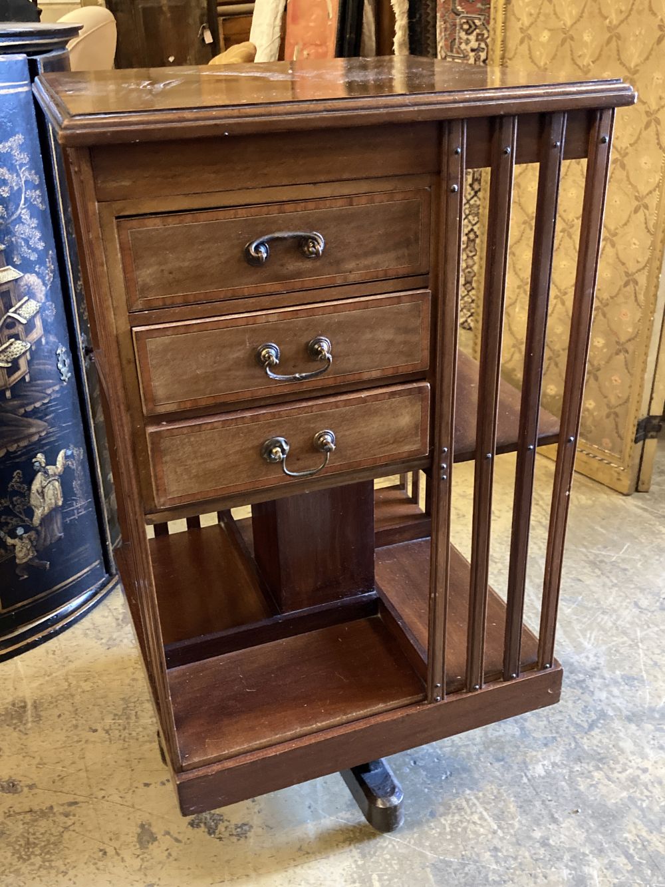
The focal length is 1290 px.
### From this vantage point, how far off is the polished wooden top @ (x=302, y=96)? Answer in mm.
Looks like 1113 millimeters.

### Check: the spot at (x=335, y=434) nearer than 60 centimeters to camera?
Nope.

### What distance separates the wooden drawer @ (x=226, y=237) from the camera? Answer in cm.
Roughly 110.6 centimeters from the viewpoint.

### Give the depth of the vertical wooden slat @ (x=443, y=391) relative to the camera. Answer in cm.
About 123.0 centimeters from the camera.

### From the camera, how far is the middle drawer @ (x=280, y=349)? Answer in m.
I'd say 1.155 meters.

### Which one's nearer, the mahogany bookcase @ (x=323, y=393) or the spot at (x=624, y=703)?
The mahogany bookcase @ (x=323, y=393) is in front.

